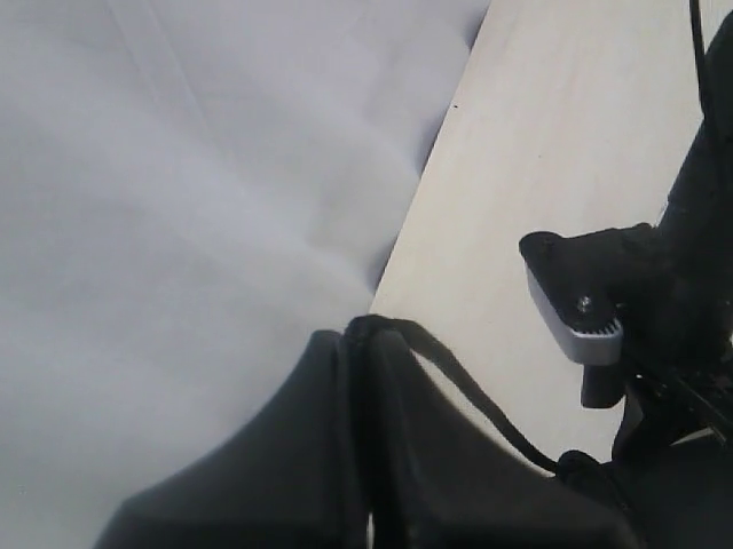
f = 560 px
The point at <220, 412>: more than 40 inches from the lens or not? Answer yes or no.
no
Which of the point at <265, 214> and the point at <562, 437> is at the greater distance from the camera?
the point at <265, 214>
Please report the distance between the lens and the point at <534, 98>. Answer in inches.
27.4 inches
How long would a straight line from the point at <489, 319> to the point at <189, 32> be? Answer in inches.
15.8 inches
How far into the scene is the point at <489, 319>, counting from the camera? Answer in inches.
22.4 inches
